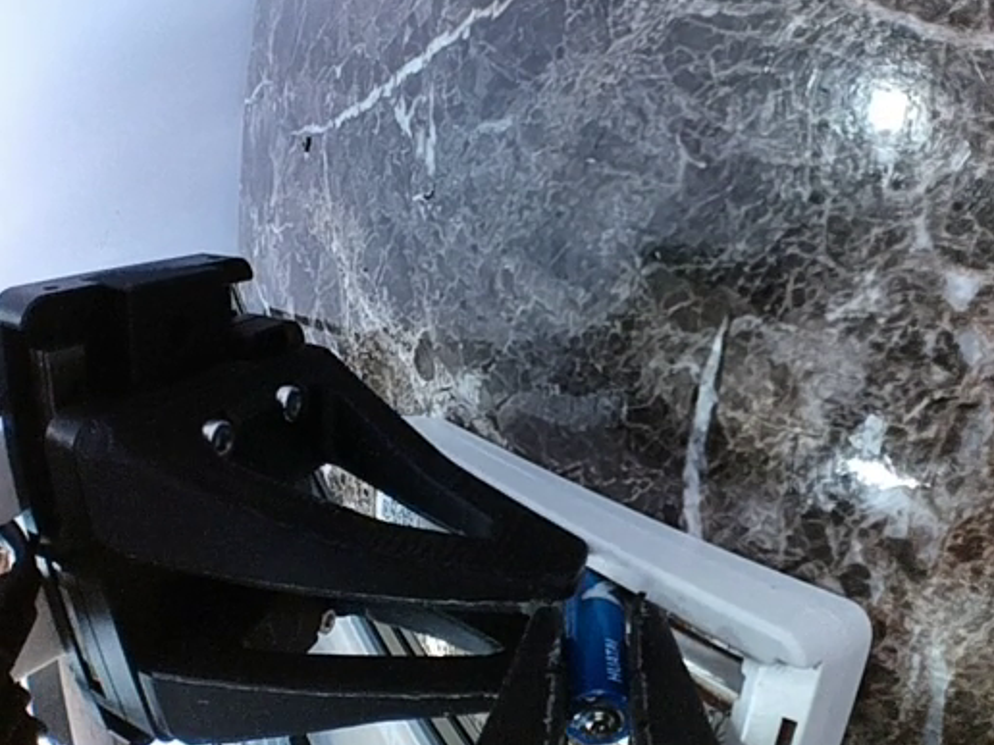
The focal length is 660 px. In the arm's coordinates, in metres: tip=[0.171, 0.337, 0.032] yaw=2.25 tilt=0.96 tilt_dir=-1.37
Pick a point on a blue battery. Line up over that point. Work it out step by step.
Blue battery: pixel (594, 613)
Spot straight below the gripper: (597, 632)
Offset right in the picture ≈ -0.001 m
Offset up in the picture ≈ 0.003 m
Picture right, in the arm's axes = (cos(yaw), sin(yaw)) = (cos(2.25), sin(2.25)) = (-0.628, 0.778)
Picture up, in the arm's axes = (-sin(yaw), cos(yaw)) = (-0.778, -0.628)
Move = offset right × picture right + offset up × picture up = -0.001 × (-0.628, 0.778) + 0.003 × (-0.778, -0.628) = (-0.002, -0.003) m
Target = tip + move = (0.171, 0.337) + (-0.002, -0.003) = (0.169, 0.334) m
Length of the move = √((-0.002)² + (-0.003)²) = 0.004 m
Lined up before moving (within 0.02 m)? 0.004 < 0.02, so yes
